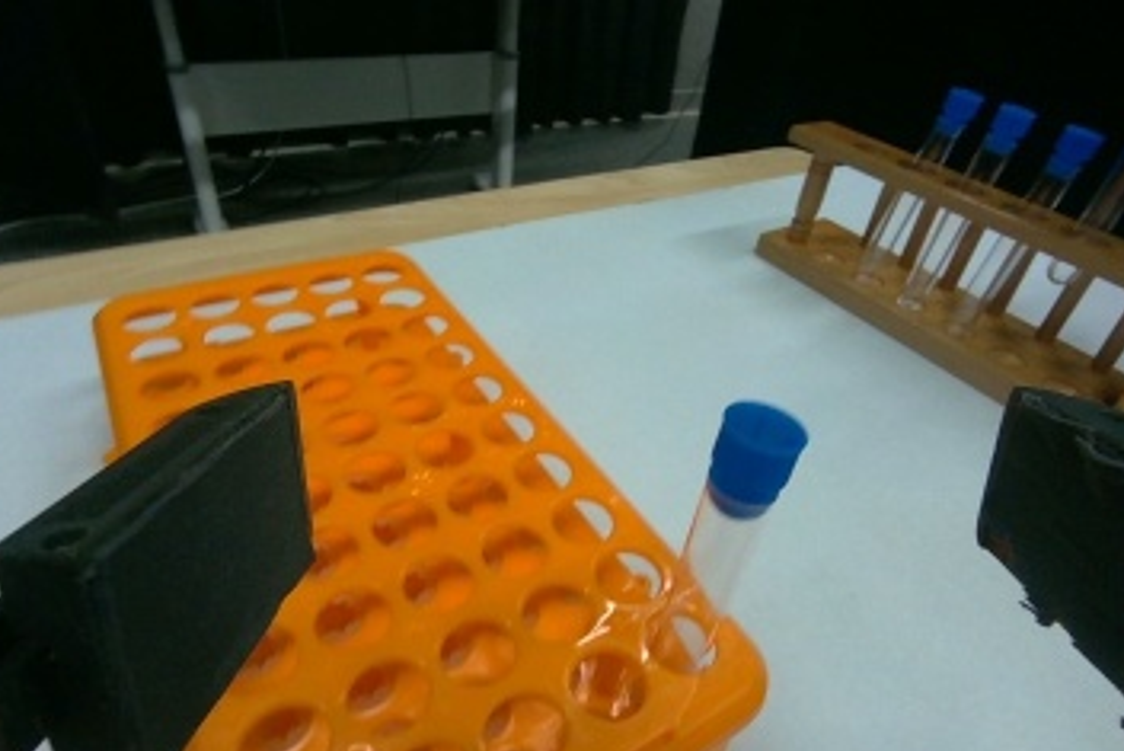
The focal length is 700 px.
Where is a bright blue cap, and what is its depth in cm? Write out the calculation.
Location: (764, 439)
Edge pixels: (725, 507), (775, 407)
Size in the image = √((775 - 725)² + (507 - 407)²) = 112 px
Actual size ≈ 2.2 cm
Distance = focal length · actual size / size in the image = 700 · 2.2 / 112 = 13.8 cm
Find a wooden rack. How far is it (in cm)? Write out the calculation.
Location: (1013, 353)
Edge pixels: (963, 379), (1032, 207)
Size in the image = √((1032 - 963)² + (379 - 207)²) = 185 px
Actual size ≈ 9.1 cm
Distance = focal length · actual size / size in the image = 700 · 9.1 / 185 = 34.4 cm
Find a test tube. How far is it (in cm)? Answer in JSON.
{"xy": [1013, 119], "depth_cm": 33.3}
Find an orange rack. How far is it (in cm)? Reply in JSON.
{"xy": [458, 650], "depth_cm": 17.0}
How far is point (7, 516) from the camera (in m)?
0.238
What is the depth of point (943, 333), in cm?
37.6
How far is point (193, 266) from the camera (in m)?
0.412
